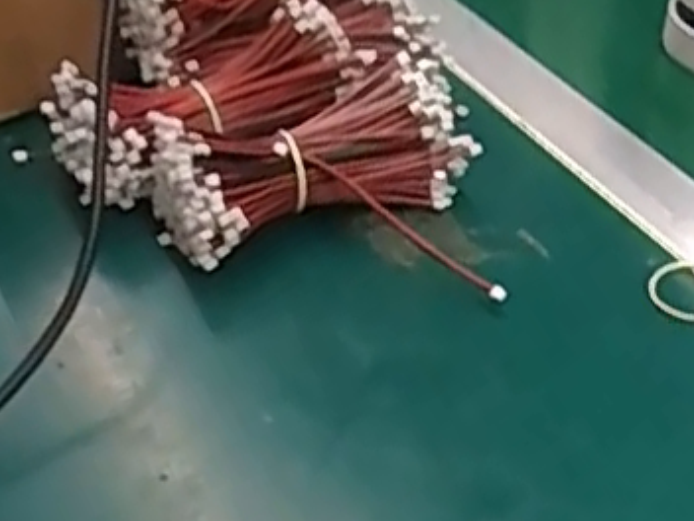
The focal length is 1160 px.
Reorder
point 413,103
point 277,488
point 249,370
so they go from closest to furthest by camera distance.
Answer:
point 277,488 < point 249,370 < point 413,103

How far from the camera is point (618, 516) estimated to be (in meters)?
0.358

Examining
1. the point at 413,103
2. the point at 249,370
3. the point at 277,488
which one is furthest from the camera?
the point at 413,103

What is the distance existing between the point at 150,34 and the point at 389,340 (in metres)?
0.176

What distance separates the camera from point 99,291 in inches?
17.68

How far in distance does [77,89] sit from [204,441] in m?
0.165

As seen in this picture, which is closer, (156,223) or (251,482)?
(251,482)

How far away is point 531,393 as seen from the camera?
0.398 meters

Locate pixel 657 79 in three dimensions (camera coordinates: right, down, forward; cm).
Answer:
(16.4, -9.5, 61.4)

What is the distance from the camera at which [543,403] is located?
1.296 ft

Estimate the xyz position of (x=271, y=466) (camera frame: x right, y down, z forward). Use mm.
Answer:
(-25, 67, 374)

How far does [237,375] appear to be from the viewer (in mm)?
409

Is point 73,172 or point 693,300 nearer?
point 693,300

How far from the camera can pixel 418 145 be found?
1.540 ft

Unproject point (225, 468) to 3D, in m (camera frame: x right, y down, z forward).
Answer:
(-0.040, 0.068, 0.375)

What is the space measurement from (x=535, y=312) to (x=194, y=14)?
198 millimetres

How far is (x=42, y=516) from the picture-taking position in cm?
37.0

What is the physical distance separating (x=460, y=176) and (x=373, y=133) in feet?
0.139

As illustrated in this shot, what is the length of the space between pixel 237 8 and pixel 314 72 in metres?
0.055

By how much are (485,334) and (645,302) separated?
0.064 m

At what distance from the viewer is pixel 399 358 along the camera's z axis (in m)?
0.412

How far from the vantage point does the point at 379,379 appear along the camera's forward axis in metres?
0.404
